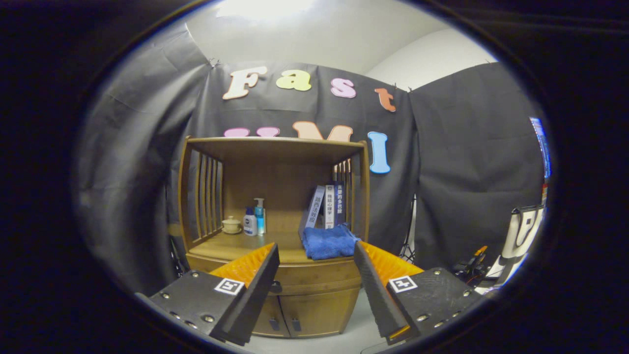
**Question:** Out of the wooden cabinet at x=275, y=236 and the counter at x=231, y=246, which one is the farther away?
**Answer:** the wooden cabinet

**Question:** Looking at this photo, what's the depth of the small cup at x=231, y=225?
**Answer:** ~58.3 cm

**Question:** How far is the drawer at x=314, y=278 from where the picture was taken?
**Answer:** ~38.1 cm

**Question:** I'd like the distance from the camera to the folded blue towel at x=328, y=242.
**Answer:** ~43.0 cm

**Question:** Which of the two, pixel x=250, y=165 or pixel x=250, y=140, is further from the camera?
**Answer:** pixel x=250, y=165

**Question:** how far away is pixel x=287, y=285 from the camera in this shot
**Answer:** ~36.2 cm

